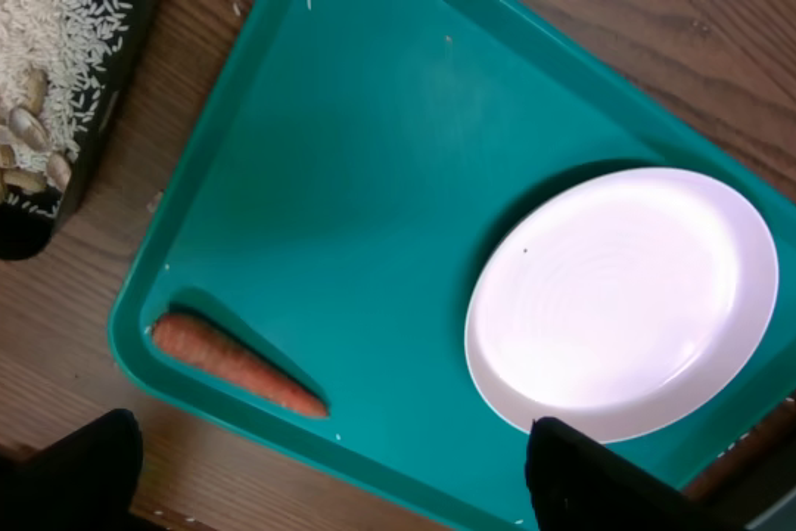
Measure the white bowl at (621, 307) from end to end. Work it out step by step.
Actual size ~ 19.2 cm
Edges: (473, 380), (768, 232)
Size in pixels = sqrt((768 - 473)**2 + (380 - 232)**2) = 330 px
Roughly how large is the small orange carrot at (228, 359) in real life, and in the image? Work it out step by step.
Actual size ~ 12.6 cm
Edges: (155, 323), (327, 408)
Size in pixels = sqrt((327 - 155)**2 + (408 - 323)**2) = 192 px
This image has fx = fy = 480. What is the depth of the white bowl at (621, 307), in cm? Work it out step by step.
Distance from the camera = focal length * actual size / size in pixels = 480 * 19.2 / 330 = 27.9 cm
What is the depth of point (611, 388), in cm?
33.0
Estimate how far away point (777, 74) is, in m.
0.258
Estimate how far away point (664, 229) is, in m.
0.286
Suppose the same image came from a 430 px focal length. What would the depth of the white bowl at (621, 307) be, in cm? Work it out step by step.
Distance from the camera = focal length * actual size / size in pixels = 430 * 19.2 / 330 = 25.0 cm
